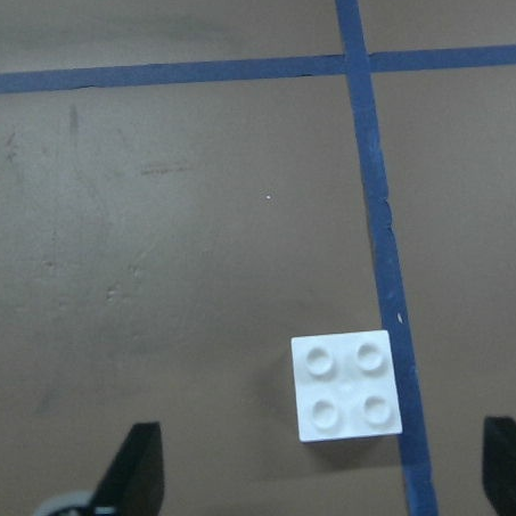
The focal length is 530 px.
Query: Measure the width of the block located at [342, 370] from the image.
1: 0.063 meters
2: 0.031 meters
3: 0.016 meters
Result: 2
Query: How far is the block located at [342, 370] from where the picture was taken?
1: 0.035 meters
2: 0.368 meters
3: 0.168 meters
4: 0.076 meters
Result: 3
